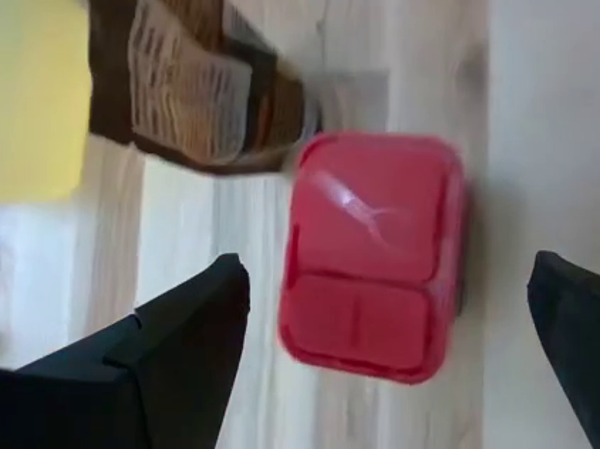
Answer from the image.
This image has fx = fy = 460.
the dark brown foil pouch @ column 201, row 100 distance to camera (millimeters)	160
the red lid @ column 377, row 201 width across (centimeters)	4.6
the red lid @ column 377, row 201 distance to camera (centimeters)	12.4
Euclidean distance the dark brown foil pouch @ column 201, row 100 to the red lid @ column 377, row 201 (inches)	3.0
